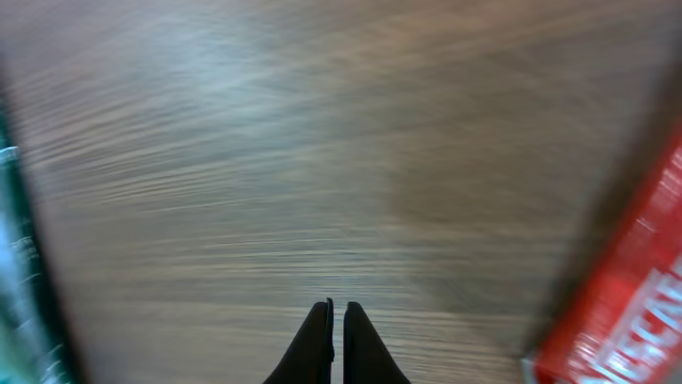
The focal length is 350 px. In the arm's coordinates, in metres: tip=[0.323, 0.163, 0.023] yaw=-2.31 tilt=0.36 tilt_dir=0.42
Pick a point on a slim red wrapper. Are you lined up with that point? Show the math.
Slim red wrapper: at (612, 342)
Where the gripper would land: (368, 262)
Offset right in the picture ≈ 0.074 m
Offset up in the picture ≈ -0.008 m
Picture right, in the arm's axes = (cos(yaw), sin(yaw)) = (cos(-2.31), sin(-2.31)) = (-0.674, -0.739)
Picture up, in the arm's axes = (-sin(yaw), cos(yaw)) = (0.739, -0.674)
Move = offset right × picture right + offset up × picture up = 0.074 × (-0.674, -0.739) + (-0.008) × (0.739, -0.674) = (-0.056, -0.049) m
New position = tip + move = (0.323, 0.163) + (-0.056, -0.049) = (0.267, 0.114) m
Distance to move = √((-0.056)² + (-0.049)²) = 0.074 m
Lined up (within 0.02 m)? 0.074 ≥ 0.02, so no
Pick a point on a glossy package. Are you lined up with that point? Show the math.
Glossy package: at (36, 362)
Where the gripper would land: (368, 262)
Offset right in the picture ≈ -0.193 m
Offset up in the picture ≈ -0.092 m
Picture right, in the arm's axes = (cos(yaw), sin(yaw)) = (cos(-2.31), sin(-2.31)) = (-0.674, -0.739)
Picture up, in the arm's axes = (-sin(yaw), cos(yaw)) = (0.739, -0.674)
Move = offset right × picture right + offset up × picture up = -0.193 × (-0.674, -0.739) + (-0.092) × (0.739, -0.674) = (0.062, 0.205) m
New position = tip + move = (0.323, 0.163) + (0.062, 0.205) = (0.385, 0.368) m
Distance to move = √(0.062² + 0.205²) = 0.214 m
Lined up (within 0.02 m)? 0.214 ≥ 0.02, so no
